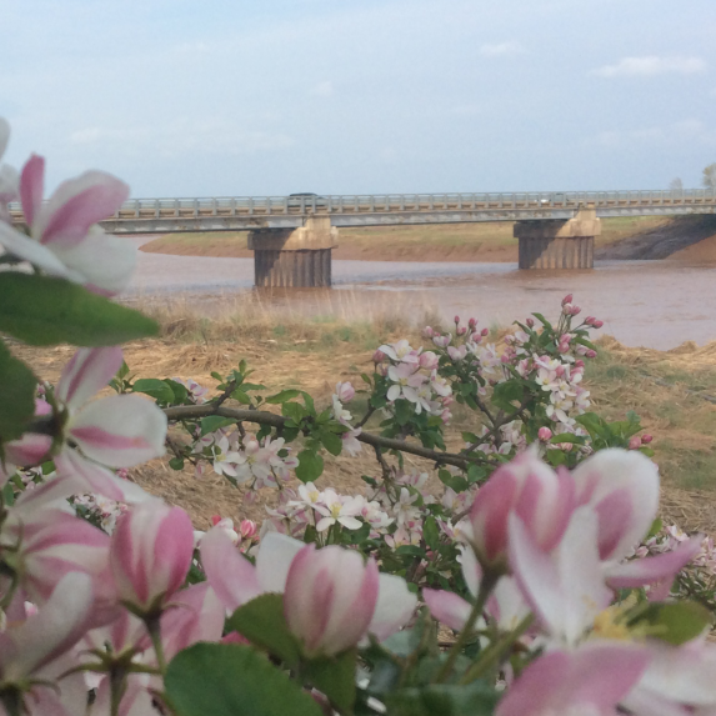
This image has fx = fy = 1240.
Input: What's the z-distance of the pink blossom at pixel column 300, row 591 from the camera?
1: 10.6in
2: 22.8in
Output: 1
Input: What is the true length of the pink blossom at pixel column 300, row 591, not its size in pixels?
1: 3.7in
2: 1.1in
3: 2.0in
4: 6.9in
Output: 3
